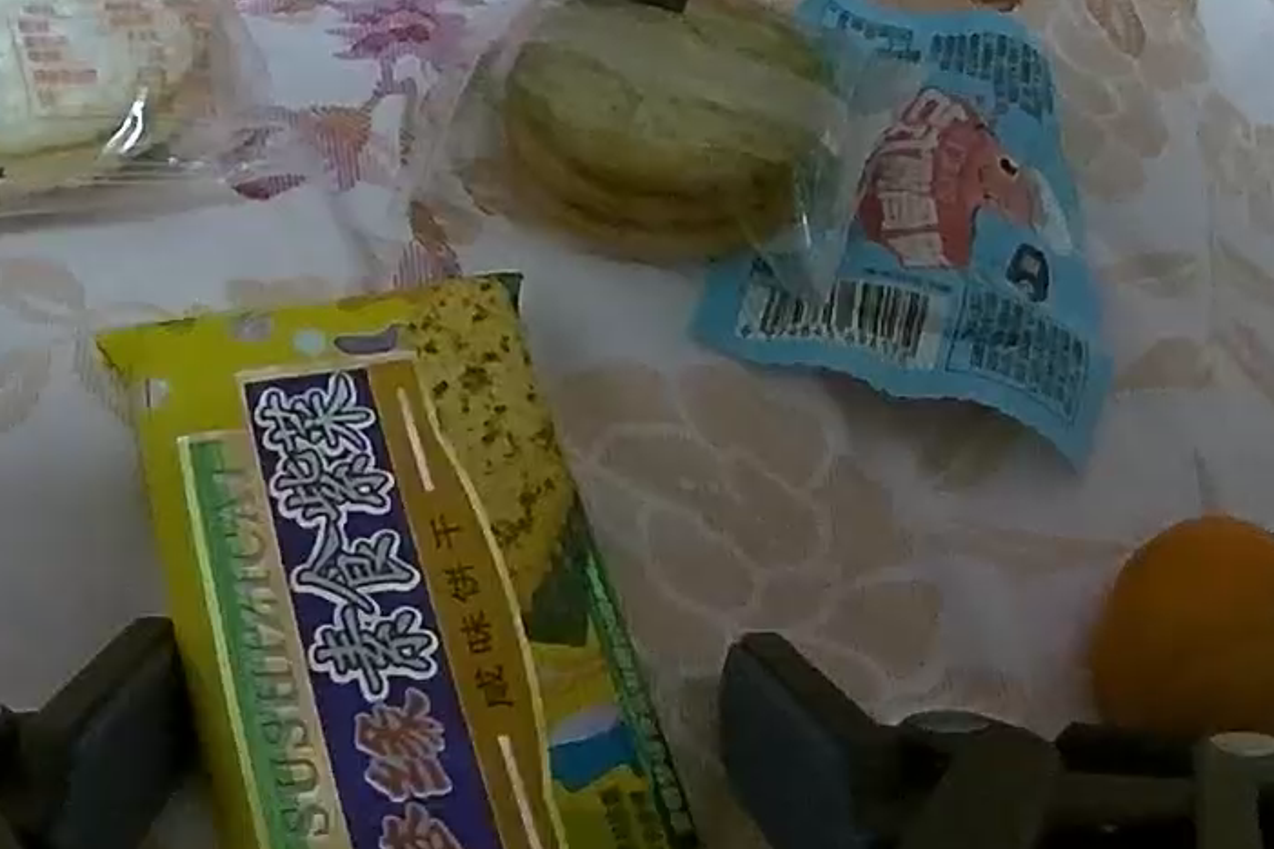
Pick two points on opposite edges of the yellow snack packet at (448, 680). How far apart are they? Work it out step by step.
True size ≈ 4.8 cm
Endpoints: (202, 740), (626, 638)
Apparent size = √((626 - 202)² + (740 - 638)²) = 436 px
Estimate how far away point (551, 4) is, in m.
0.20
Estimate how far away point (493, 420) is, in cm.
16.3
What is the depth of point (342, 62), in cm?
22.2
